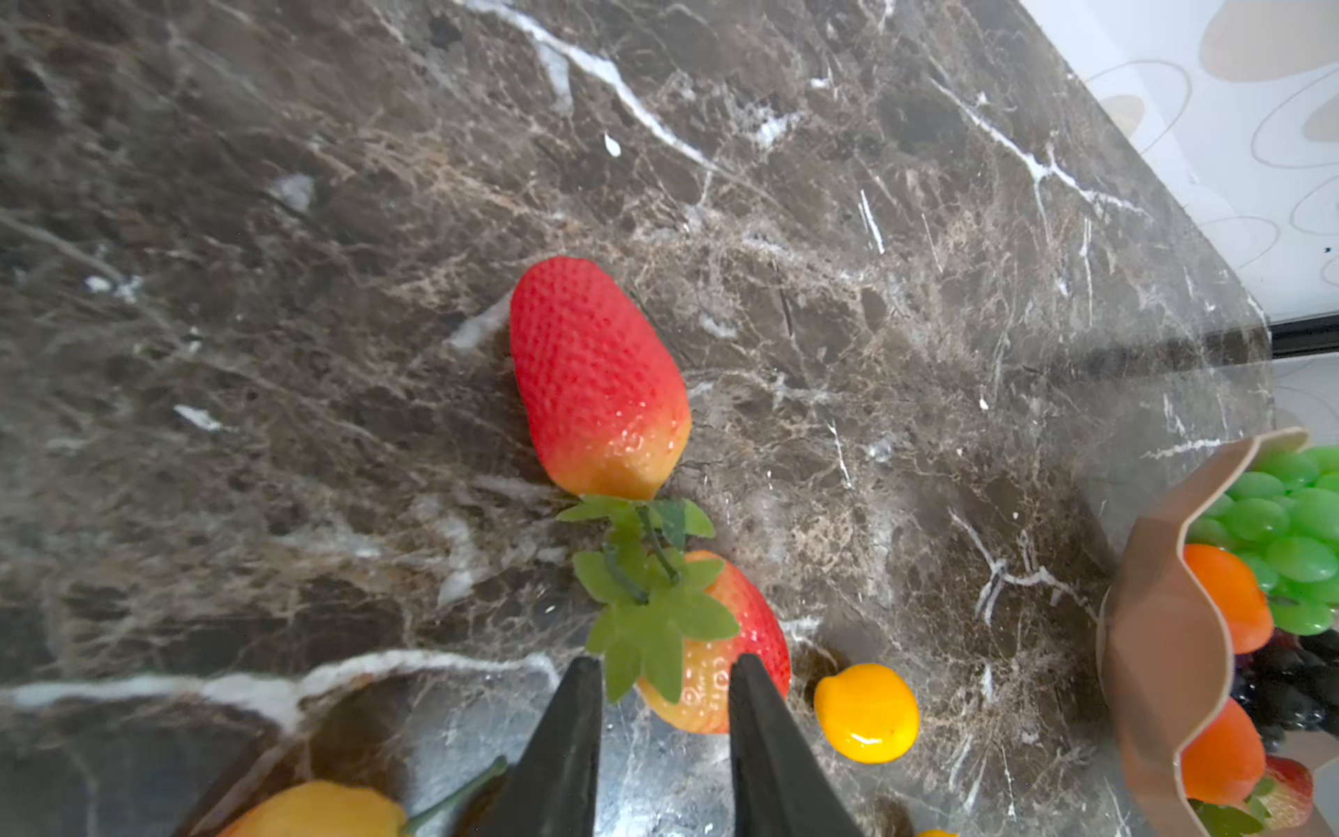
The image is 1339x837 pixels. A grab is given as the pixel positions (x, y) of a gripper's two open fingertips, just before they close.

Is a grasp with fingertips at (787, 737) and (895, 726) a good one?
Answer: Yes

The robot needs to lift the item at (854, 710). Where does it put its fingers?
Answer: [[845, 627], [850, 781]]

